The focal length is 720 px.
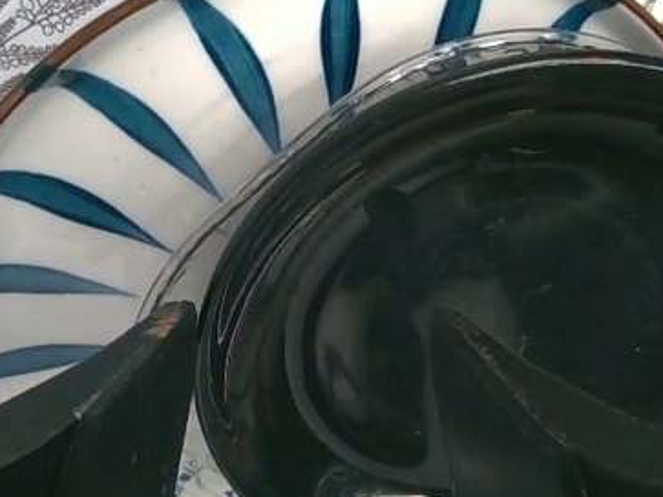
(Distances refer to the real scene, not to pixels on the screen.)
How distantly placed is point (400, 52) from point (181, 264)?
6.6cm

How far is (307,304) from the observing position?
0.497 feet

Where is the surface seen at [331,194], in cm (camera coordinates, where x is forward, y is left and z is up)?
(13.8, 0.0, 1.0)

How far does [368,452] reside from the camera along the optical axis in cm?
17.6

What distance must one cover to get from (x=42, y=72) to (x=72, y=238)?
1.63 inches

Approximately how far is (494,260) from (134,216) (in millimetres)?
79

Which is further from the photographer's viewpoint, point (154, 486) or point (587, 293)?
point (587, 293)

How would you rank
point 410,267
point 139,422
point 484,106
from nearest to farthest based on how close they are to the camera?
point 139,422 < point 484,106 < point 410,267

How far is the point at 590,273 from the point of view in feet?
0.53

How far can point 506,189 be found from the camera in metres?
0.15

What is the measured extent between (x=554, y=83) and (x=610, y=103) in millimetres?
13

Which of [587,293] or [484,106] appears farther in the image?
[587,293]

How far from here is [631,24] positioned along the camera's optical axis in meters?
0.15

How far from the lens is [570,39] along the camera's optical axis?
0.491 ft

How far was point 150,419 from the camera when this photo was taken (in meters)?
0.11

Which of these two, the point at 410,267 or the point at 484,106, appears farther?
the point at 410,267

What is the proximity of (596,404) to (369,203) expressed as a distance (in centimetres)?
6.2

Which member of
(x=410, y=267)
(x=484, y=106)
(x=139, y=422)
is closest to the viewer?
(x=139, y=422)

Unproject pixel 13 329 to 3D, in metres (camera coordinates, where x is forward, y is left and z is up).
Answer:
(0.158, 0.071, -0.018)

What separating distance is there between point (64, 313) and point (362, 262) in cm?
6.8

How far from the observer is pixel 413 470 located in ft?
0.59

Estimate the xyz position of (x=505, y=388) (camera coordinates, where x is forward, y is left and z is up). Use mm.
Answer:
(97, -23, -19)

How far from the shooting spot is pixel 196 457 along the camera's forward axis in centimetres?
18.4
